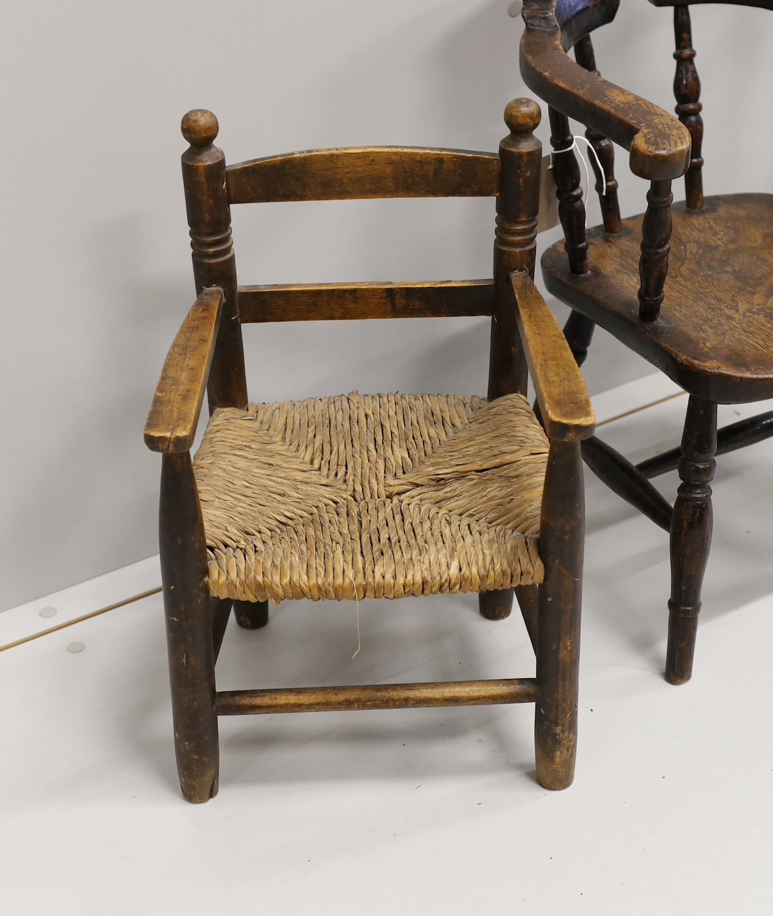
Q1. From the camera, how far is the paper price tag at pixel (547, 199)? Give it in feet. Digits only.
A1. 5

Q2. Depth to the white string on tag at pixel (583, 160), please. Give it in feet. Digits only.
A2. 5

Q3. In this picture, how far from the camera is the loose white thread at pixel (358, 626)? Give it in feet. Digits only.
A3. 5

